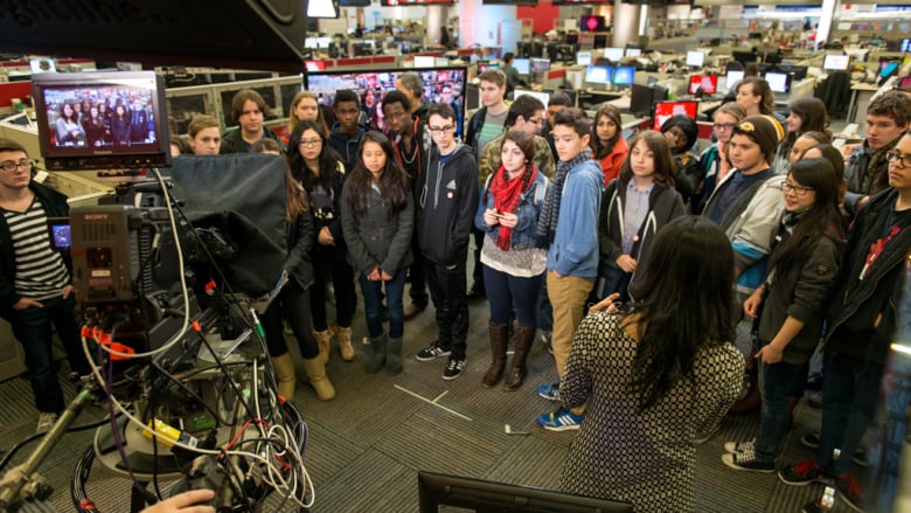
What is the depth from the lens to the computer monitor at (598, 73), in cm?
799.6
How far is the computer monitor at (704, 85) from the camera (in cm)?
748.0
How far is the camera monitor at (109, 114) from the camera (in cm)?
115.9
